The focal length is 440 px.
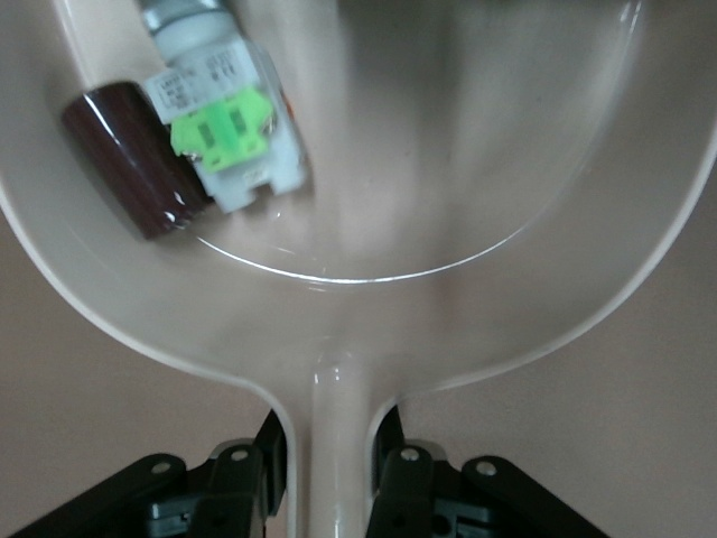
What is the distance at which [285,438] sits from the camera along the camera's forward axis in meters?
0.138

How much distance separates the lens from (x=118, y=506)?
9.5 centimetres

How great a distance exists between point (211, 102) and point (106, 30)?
0.047 meters

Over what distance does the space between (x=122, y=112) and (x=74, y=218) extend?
4.1 cm

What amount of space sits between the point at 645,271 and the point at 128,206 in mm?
178

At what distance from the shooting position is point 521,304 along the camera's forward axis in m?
0.155

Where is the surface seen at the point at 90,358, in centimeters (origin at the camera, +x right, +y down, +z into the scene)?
(-13.5, 4.2, 21.4)

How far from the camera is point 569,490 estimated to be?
22.7 cm

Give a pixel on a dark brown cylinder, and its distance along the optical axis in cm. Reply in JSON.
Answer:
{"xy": [129, 161], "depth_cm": 15.7}

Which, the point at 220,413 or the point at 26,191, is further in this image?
the point at 220,413

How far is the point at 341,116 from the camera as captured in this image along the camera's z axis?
0.561ft

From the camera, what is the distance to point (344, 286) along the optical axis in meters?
0.187

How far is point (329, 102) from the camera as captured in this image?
6.67 inches

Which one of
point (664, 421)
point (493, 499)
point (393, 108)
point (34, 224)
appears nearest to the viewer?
point (493, 499)

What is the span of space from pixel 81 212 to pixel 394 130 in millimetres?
118

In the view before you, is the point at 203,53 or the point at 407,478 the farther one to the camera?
the point at 203,53

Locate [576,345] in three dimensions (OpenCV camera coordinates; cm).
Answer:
(9.8, 3.3, 19.8)

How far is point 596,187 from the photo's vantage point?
159mm
